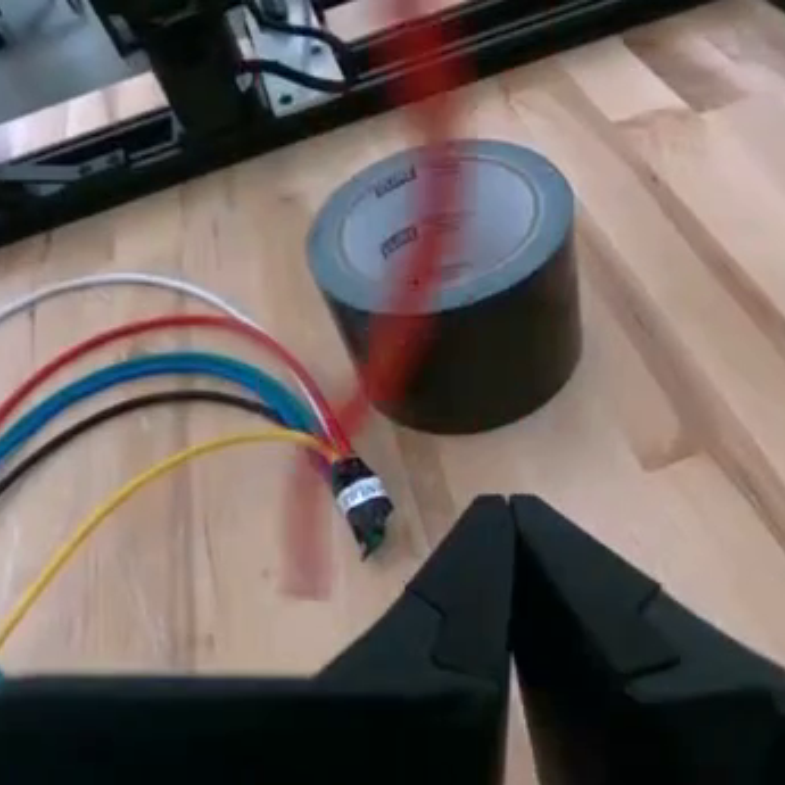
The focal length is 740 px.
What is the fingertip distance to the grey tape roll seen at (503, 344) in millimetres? around 171 mm
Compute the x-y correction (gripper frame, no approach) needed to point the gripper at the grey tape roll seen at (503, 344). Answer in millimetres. right: 13 mm, down: 21 mm
